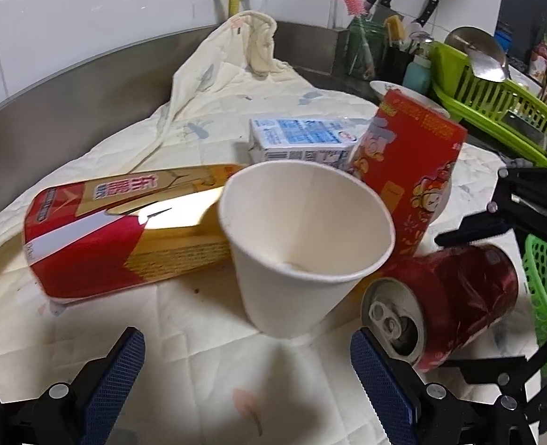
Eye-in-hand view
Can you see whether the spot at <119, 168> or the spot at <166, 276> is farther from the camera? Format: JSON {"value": "spot at <119, 168>"}
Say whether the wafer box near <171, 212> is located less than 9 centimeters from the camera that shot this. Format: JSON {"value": false}
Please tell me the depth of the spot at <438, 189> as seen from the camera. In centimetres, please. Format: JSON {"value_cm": 15.0}
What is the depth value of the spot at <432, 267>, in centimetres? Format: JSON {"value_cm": 13.4}
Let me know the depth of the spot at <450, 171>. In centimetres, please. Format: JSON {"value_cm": 14.7}
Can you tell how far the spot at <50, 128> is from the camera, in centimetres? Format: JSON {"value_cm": 20.4}
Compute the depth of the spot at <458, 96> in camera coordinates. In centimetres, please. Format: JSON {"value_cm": 50.4}
